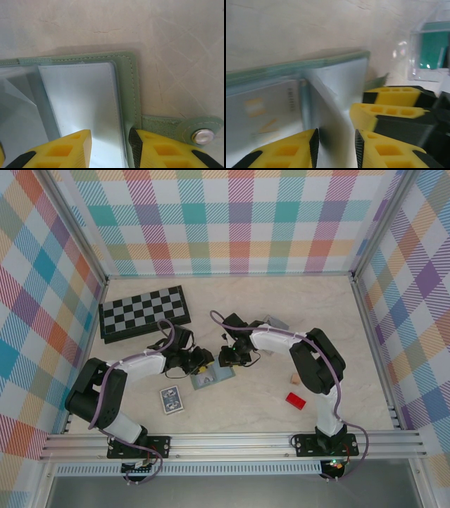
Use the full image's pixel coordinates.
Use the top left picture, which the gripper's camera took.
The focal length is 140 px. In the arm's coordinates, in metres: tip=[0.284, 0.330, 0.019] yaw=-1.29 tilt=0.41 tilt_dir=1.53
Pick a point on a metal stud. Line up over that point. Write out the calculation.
Metal stud: pixel (201, 136)
Spot straight below the gripper: (112, 136)
Error right in the image ≈ 0.051 m
Error up in the image ≈ 0.008 m
Image right, in the arm's axes = (cos(yaw), sin(yaw)) = (cos(-1.29), sin(-1.29)) = (0.277, -0.961)
Image up, in the arm's axes = (-sin(yaw), cos(yaw)) = (0.961, 0.277)
Move = error right × image right + error up × image up = 0.051 × (0.277, -0.961) + 0.008 × (0.961, 0.277) = (0.022, -0.047) m
Goal = tip + move = (0.284, 0.330) + (0.022, -0.047) = (0.306, 0.283) m
Length of the move = √(0.022² + (-0.047)²) = 0.052 m
Lined up before moving (within 0.02 m)? 0.052 ≥ 0.02, so no
